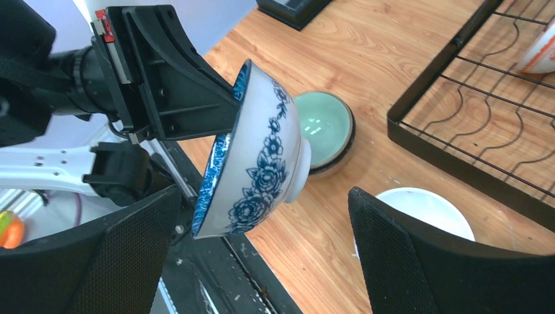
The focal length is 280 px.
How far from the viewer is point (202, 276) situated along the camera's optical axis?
1.416 feet

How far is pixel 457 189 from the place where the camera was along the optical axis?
0.352 m

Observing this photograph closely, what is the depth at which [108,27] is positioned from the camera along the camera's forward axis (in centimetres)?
18.6

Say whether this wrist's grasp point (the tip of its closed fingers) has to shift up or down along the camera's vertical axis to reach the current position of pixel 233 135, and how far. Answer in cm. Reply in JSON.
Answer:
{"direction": "up", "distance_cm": 2.8}

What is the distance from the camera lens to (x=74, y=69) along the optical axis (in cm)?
22.2

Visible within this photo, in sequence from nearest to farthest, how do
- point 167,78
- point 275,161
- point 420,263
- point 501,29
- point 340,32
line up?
point 420,263
point 275,161
point 167,78
point 501,29
point 340,32

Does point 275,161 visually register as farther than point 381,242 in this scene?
Yes

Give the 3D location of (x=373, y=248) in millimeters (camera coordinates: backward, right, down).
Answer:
(-112, 39, 37)

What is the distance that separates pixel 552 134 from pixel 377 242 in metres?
0.380

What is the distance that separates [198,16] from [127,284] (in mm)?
672

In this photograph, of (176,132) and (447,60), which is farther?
(447,60)

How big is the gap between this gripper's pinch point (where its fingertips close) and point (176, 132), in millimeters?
121

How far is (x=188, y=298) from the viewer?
1.385 feet

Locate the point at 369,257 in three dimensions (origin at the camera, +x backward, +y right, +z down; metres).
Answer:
(-0.116, 0.039, 0.042)

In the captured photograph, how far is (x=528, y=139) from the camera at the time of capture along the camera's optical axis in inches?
13.57

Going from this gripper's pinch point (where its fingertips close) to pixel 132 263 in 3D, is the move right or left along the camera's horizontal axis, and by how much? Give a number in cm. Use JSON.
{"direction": "left", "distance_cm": 4.5}

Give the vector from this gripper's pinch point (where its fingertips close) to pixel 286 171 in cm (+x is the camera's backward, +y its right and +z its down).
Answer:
(0.0, 1.2, -1.1)

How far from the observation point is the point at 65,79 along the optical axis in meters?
0.223

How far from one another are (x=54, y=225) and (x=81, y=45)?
35.3 centimetres

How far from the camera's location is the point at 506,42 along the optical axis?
0.404 metres

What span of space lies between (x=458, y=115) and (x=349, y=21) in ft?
0.917

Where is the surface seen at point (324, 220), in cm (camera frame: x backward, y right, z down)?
(-39.9, 7.1, 9.2)

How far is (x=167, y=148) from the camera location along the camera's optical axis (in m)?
0.584

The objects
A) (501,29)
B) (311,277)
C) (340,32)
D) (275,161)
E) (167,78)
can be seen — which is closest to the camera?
(275,161)

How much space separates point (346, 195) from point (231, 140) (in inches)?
12.13

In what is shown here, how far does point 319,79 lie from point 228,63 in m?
0.227

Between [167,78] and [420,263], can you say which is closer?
[420,263]
